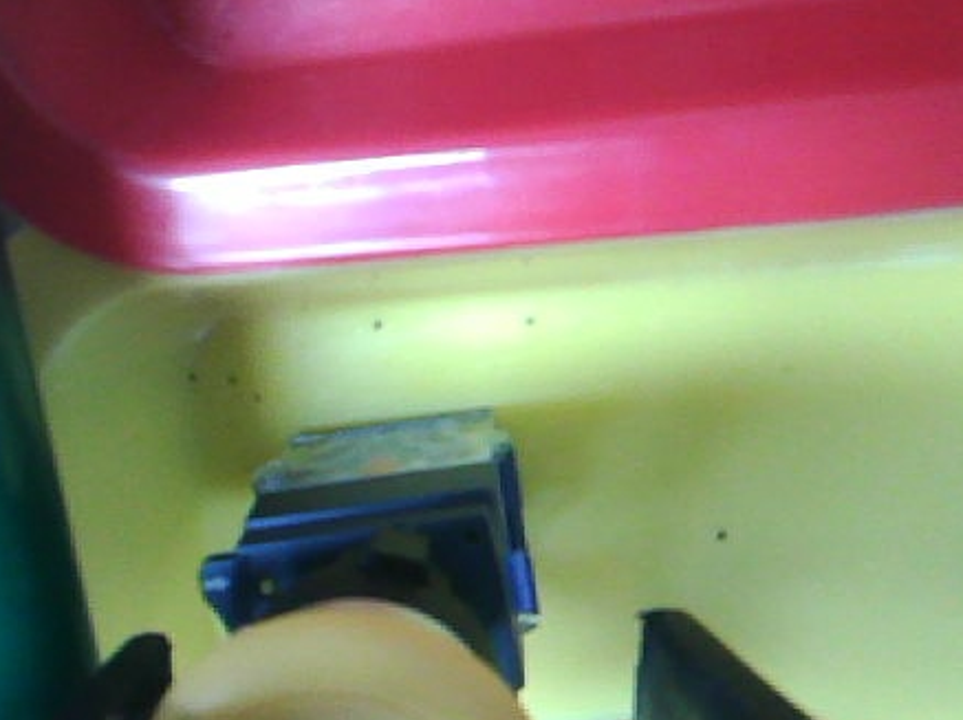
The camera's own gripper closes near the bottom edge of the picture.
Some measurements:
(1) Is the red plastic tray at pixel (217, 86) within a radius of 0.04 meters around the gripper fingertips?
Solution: No
